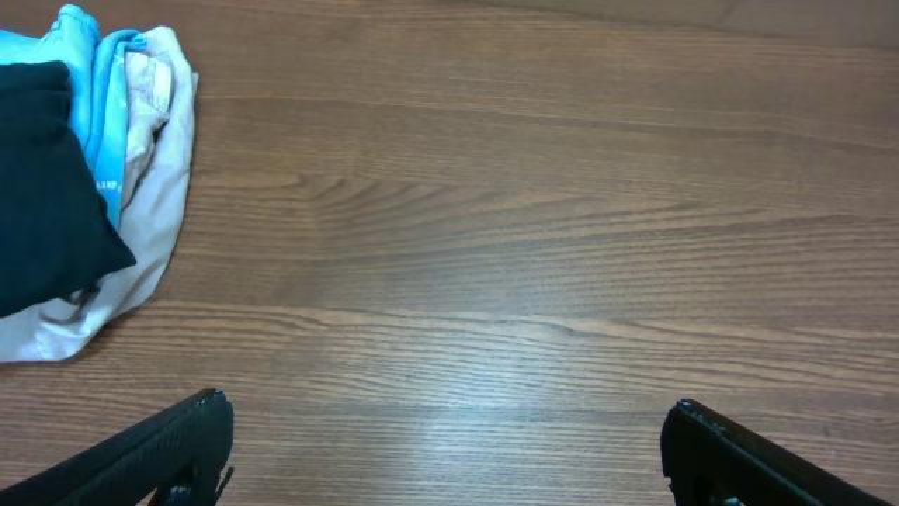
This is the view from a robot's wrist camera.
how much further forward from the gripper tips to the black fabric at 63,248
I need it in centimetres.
15.8
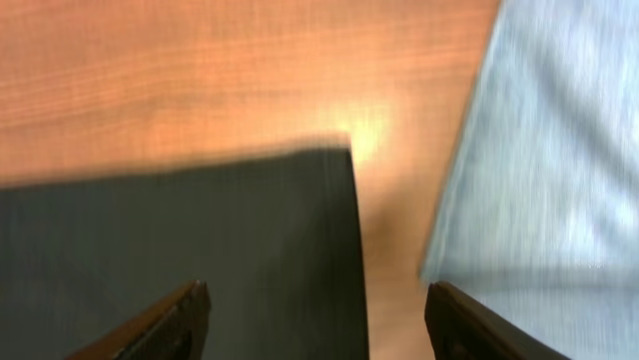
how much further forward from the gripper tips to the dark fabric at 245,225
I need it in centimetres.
10.7
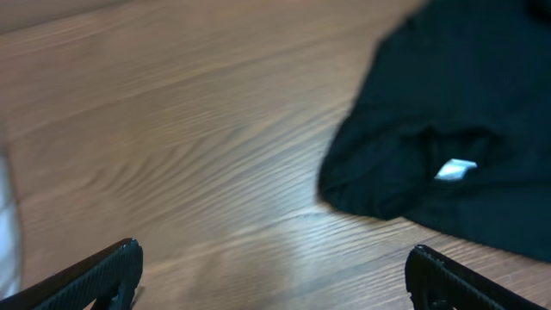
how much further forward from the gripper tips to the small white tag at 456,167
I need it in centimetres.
20.5
